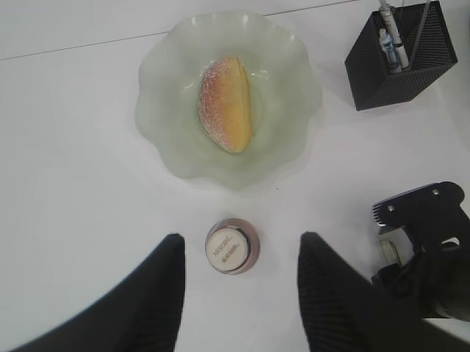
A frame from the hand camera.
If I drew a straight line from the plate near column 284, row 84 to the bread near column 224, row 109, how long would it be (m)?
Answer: 0.098m
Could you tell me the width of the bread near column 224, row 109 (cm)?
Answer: 6.0cm
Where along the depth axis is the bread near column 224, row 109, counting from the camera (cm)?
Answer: 41.1cm
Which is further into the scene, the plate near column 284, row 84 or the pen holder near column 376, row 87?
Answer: the plate
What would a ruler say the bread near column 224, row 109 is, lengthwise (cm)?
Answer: 11.1cm
